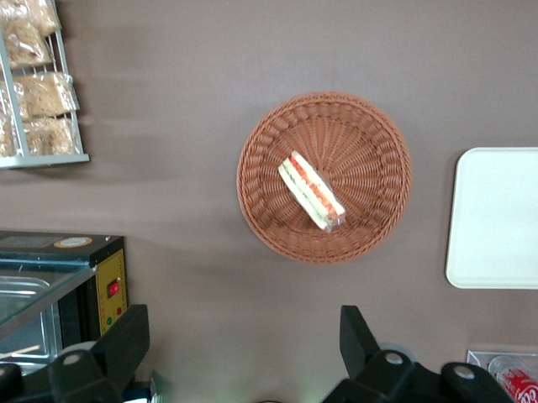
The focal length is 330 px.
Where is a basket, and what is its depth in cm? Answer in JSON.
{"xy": [346, 138], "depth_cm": 57.4}
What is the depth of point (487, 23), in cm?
54.2
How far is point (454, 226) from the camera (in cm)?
60.7
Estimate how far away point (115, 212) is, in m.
0.64
